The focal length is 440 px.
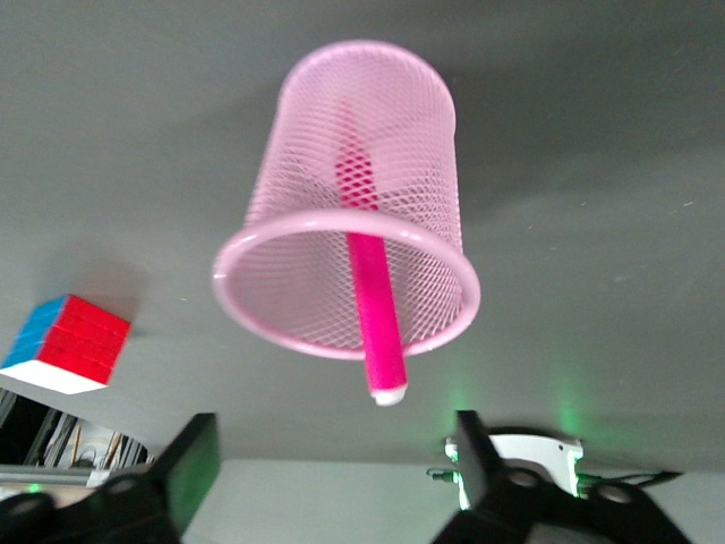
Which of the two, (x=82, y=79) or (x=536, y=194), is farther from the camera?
(x=536, y=194)

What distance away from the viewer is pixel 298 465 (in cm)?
86.2

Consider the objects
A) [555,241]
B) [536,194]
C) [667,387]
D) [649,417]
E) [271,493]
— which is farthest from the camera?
[271,493]

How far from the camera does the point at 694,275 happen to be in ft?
0.916

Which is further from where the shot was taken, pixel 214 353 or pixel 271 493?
pixel 271 493

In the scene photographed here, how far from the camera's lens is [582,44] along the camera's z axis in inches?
6.58

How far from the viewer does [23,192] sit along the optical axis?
260mm

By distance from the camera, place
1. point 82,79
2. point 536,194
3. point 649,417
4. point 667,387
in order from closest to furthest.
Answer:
point 82,79
point 536,194
point 667,387
point 649,417

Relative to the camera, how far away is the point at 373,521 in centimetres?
79.8

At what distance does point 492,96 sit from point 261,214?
11.8cm

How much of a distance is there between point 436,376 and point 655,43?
0.343 m

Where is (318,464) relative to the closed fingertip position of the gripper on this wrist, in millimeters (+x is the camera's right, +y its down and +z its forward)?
(-82, 304, 691)

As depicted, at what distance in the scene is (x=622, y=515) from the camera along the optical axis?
92mm

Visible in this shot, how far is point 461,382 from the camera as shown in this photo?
457mm

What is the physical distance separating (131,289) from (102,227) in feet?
0.255

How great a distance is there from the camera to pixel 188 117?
0.680 feet

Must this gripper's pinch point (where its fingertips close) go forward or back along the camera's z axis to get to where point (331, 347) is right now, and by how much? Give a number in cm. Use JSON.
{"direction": "forward", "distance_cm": 2.1}

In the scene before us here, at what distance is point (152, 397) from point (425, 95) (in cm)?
56.0

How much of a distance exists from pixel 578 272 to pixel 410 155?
0.622 ft

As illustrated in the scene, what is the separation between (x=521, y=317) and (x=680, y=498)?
2.127ft

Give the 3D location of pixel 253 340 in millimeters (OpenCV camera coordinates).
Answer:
(-105, 59, 410)

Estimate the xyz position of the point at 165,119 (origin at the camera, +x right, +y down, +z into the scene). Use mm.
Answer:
(-96, -75, 209)

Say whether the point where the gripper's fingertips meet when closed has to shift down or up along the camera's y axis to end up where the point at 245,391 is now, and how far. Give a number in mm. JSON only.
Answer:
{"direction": "down", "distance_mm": 77}

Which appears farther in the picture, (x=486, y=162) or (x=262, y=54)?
(x=486, y=162)

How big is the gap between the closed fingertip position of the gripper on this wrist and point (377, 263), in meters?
0.069

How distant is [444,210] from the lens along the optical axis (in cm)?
14.2

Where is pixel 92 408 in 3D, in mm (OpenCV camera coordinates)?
(-408, 196, 649)
